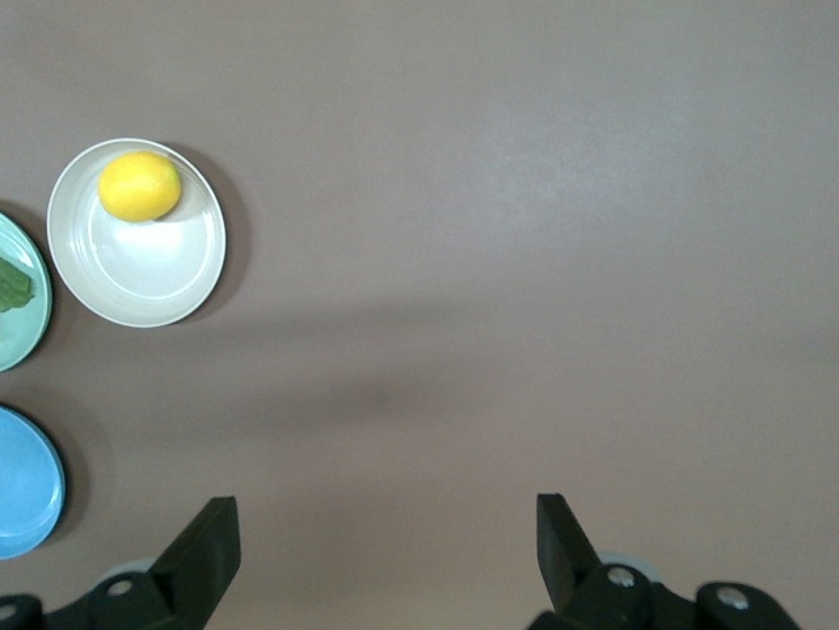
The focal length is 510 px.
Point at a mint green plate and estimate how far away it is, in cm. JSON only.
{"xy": [21, 324], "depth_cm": 56.5}
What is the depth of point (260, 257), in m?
0.546
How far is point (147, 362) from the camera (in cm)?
57.4
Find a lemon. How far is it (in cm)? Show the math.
Pixel: (140, 183)
Edges: (139, 151), (139, 221)
Apparent span = 221 - 151 = 70 px
True span ≈ 6.6 cm
Distance from the camera = focal length × true span / apparent span = 510 × 6.6 / 70 = 48.1 cm
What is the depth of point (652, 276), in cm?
51.3
